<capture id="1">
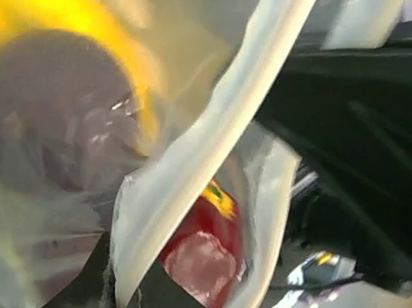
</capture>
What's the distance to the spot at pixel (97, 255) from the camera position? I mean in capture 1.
~4.5 in
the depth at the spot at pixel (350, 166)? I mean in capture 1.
~5.5 in
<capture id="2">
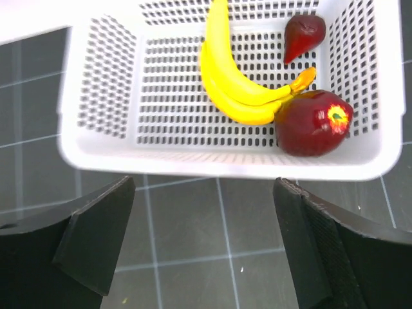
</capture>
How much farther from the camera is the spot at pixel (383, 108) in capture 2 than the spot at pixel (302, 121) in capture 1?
4.2 in
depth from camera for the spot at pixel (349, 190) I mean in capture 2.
~12.7 in
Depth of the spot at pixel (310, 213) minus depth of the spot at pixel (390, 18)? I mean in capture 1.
~15.5 in
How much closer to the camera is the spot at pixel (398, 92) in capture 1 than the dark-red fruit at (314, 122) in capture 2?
5.3 in
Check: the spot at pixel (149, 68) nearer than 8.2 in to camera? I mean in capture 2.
nope
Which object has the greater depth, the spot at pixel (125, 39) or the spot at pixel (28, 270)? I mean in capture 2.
the spot at pixel (125, 39)
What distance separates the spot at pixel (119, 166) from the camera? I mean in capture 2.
~10.4 in
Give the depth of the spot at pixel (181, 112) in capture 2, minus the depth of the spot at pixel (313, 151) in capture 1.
8.8 in
